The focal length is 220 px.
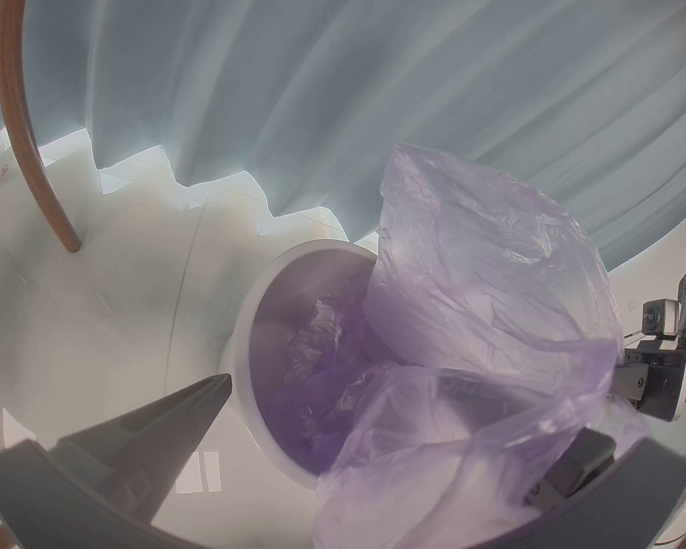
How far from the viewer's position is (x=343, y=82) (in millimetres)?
259

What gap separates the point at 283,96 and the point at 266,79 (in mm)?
61

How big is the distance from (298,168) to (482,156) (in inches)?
16.56

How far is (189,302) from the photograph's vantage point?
309 mm

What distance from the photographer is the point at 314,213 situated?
56.8 cm

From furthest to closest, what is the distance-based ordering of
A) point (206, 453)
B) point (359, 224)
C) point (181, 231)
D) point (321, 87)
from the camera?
point (359, 224) → point (181, 231) → point (321, 87) → point (206, 453)

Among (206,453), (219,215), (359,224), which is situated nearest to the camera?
(206,453)

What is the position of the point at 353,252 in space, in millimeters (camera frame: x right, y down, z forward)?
(11, -23, 238)

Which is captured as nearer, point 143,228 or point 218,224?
point 143,228

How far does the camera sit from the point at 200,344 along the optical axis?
298 millimetres

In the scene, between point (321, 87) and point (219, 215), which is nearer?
point (321, 87)

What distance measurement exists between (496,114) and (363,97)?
0.823 feet

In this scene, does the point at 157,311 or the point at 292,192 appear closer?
the point at 157,311

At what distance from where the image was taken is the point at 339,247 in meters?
0.226

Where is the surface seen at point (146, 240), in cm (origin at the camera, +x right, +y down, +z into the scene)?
(-32.7, -5.5, 29.1)

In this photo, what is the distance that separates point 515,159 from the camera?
0.402m

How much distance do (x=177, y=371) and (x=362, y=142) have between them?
487 millimetres

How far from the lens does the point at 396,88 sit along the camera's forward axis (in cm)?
23.8

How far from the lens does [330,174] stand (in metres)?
0.407

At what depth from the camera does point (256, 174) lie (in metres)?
0.427

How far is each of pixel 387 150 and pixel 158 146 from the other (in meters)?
0.492

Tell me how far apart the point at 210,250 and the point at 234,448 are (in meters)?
0.333

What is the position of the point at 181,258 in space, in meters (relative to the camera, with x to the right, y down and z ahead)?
(-0.273, -0.025, 0.323)
